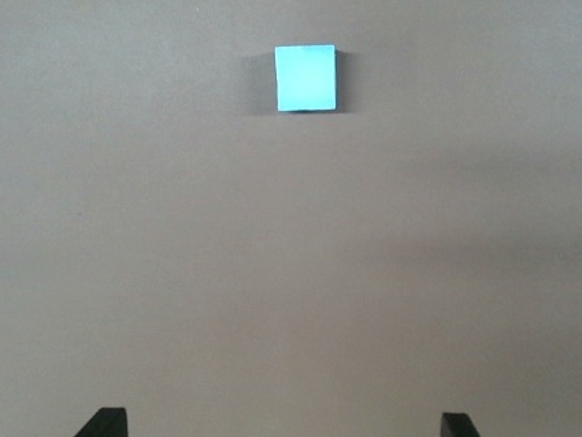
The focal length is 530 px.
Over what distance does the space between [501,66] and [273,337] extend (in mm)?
409

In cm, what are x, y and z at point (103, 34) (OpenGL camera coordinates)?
(-20.2, 19.8, -59.2)

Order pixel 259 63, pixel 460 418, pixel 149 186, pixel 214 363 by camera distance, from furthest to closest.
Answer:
pixel 214 363 → pixel 149 186 → pixel 259 63 → pixel 460 418

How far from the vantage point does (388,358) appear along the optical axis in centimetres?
65.1

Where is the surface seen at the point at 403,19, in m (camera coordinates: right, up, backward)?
(0.119, 0.209, -0.562)

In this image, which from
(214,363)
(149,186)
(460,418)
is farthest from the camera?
(214,363)

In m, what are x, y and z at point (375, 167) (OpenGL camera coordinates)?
(0.096, 0.057, -0.599)

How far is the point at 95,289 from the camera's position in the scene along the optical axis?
0.663 meters

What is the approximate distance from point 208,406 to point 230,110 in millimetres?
377

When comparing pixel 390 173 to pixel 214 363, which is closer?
pixel 390 173

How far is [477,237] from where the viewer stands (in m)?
0.607

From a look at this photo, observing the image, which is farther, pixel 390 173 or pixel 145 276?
pixel 145 276

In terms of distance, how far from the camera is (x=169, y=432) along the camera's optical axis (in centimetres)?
70.2

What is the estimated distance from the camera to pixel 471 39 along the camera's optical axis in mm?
560

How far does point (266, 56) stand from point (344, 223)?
20.4 centimetres

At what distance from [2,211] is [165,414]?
324mm

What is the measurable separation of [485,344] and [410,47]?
362 millimetres

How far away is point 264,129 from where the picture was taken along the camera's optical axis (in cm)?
60.1

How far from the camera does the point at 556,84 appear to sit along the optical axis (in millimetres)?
562

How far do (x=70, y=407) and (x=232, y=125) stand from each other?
0.434 metres

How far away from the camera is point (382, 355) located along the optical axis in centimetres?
65.1

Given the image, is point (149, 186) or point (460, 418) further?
point (149, 186)

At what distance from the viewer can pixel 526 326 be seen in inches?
24.66
